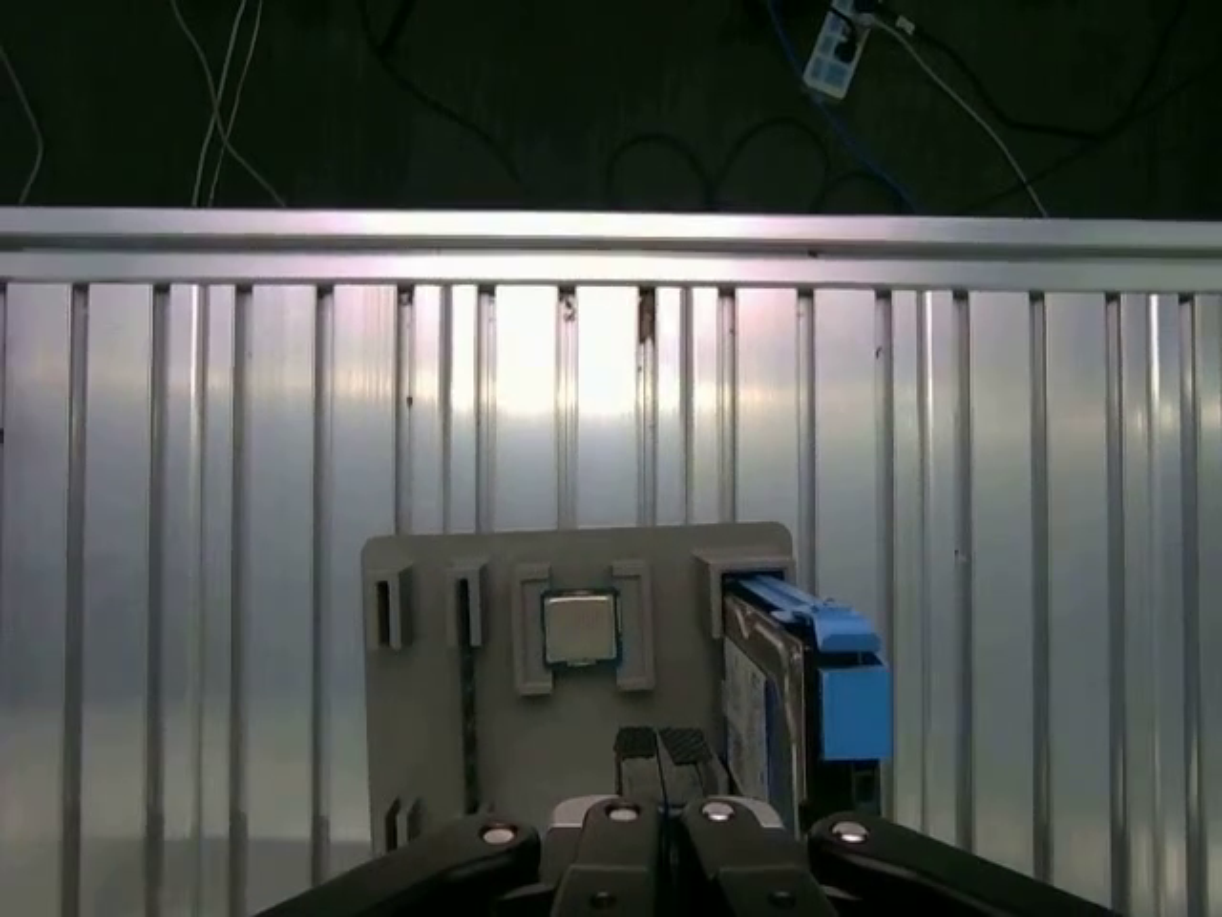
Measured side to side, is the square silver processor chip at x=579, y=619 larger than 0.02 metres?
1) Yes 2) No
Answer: 1)
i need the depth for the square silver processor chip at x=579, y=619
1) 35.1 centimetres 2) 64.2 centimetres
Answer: 1)
